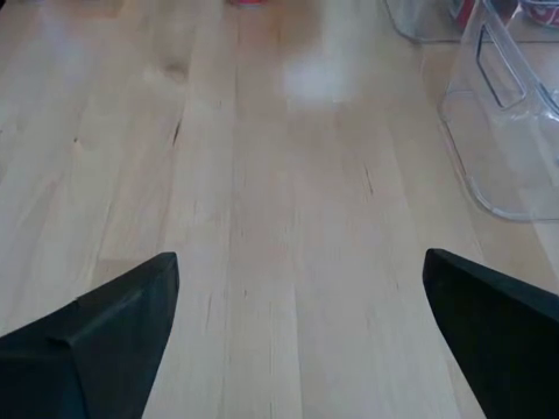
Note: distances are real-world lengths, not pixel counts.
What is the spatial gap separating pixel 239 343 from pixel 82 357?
195 mm

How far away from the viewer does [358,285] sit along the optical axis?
0.268 metres

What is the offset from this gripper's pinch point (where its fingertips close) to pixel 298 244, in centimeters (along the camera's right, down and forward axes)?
(0.7, 0.8, 17.4)

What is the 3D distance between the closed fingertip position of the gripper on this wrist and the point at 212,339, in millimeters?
157

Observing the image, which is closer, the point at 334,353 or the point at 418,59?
the point at 334,353

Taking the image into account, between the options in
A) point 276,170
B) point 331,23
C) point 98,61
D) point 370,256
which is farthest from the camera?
point 331,23

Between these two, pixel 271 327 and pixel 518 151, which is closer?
pixel 271 327

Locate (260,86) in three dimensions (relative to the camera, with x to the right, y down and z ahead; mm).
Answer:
(-19, -122, 375)

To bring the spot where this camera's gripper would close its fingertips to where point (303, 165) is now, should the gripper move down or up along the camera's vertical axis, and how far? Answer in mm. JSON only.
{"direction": "up", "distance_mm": 56}

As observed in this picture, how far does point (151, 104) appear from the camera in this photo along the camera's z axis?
355mm

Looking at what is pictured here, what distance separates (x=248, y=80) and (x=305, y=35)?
100 millimetres

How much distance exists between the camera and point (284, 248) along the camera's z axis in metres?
0.281

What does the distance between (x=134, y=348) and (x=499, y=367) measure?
7.6cm

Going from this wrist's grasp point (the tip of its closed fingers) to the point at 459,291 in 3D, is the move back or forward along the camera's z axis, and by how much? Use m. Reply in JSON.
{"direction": "back", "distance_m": 0.018}

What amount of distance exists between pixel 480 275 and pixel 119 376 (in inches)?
3.21

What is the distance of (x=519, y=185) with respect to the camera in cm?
32.2

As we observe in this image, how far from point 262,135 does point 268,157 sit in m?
0.026

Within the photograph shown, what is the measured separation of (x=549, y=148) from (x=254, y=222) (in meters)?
0.277

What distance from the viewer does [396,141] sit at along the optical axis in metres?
0.343

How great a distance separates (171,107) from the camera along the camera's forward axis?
0.354 metres

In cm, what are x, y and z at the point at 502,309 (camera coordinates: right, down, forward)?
(4.6, 2.0, 7.8)

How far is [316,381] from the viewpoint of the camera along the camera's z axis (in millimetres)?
234

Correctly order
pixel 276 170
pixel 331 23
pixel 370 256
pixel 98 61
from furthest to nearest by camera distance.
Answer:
pixel 331 23, pixel 98 61, pixel 276 170, pixel 370 256

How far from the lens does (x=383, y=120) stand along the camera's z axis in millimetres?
357

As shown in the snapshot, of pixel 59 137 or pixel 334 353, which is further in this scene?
pixel 59 137

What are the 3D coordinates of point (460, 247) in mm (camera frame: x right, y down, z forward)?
(137, 29, 289)

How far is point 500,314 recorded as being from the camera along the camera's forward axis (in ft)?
0.258
